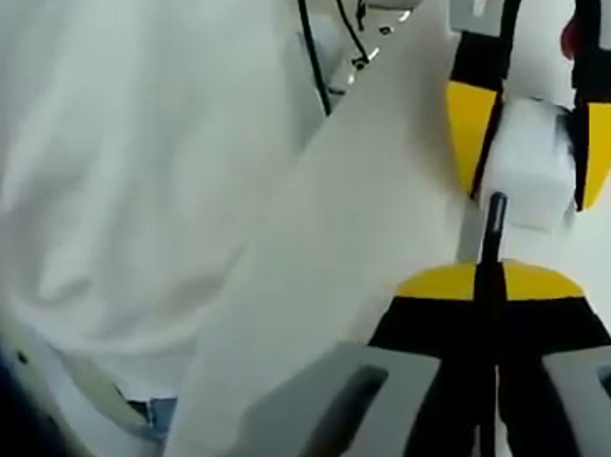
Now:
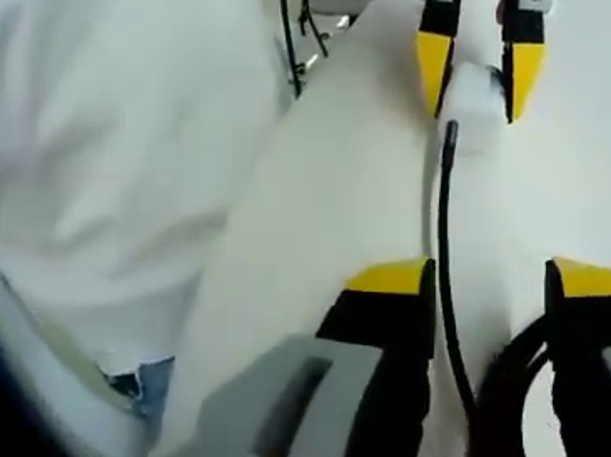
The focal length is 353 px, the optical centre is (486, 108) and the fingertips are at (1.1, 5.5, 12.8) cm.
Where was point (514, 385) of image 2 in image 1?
out of view
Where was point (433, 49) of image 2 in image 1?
[470, 105]
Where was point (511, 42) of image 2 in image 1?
[586, 97]
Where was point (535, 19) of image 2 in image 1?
out of view
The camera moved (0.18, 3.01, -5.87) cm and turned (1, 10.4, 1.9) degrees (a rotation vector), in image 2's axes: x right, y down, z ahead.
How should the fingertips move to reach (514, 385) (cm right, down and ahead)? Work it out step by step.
Same point in image 1: out of view, so can't triangulate
Depth by eye ≈ 10.1 cm
Right of the camera ≈ 1.0 cm
Down from the camera ≈ 10.3 cm
Offset = (right, down, depth) - fingertips = (1.0, 10.3, 10.1) - (1.1, 5.5, 12.8) = (-0.1, 4.8, -2.7) cm
Would closing now pinch that exact spot? no
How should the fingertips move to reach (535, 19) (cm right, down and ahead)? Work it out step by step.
Same point in image 1: out of view, so can't triangulate
Depth by eye ≈ 21.2 cm
Right of the camera ≈ 3.0 cm
Down from the camera ≈ -5.5 cm
Offset = (right, down, depth) - fingertips = (3.0, -5.5, 21.2) - (1.1, 5.5, 12.8) = (1.9, -11.0, 8.4) cm
Would closing now pinch that exact spot? no
